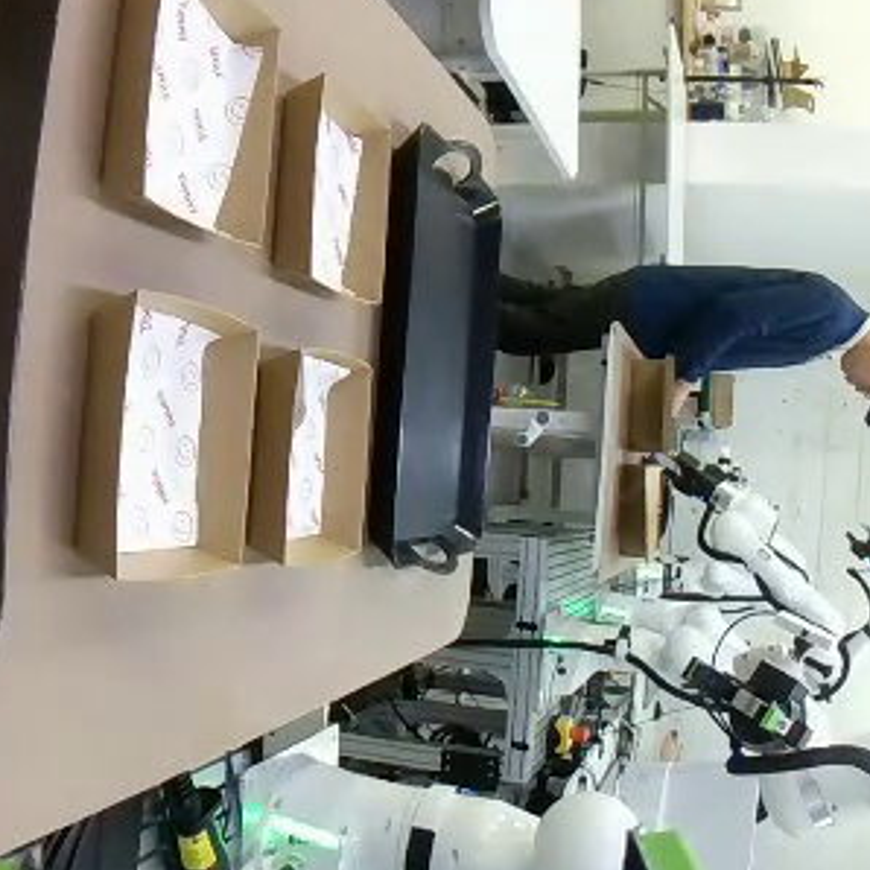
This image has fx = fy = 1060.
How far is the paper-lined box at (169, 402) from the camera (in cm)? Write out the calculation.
Actual span: about 15.7 cm
Opposite edges: (158, 578), (176, 299)
Apparent span = sqrt((176 - 158)^2 + (578 - 299)^2) = 280 px
Depth = focal length * actual span / apparent span = 1060 * 15.7 / 280 = 59.4 cm
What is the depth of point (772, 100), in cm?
410.7
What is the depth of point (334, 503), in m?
0.840
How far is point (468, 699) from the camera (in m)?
2.874
